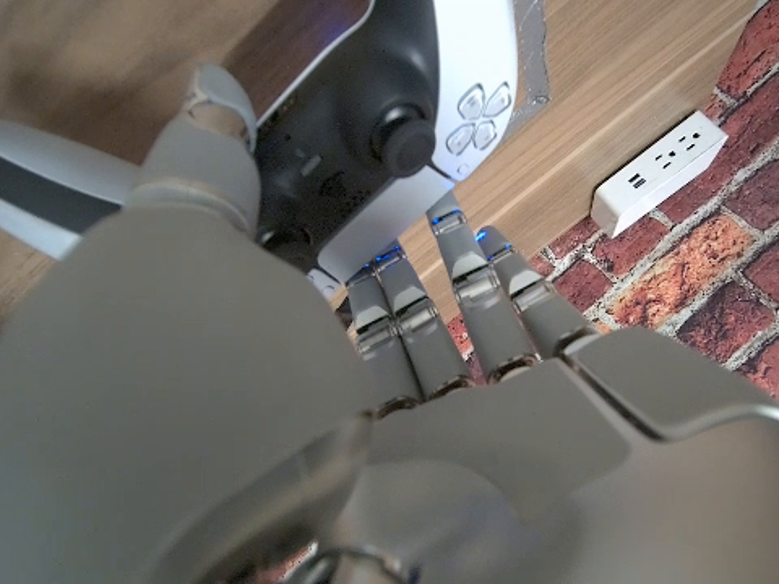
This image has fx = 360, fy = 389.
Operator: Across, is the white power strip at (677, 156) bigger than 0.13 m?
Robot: no
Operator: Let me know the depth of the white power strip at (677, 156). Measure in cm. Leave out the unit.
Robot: 40.8
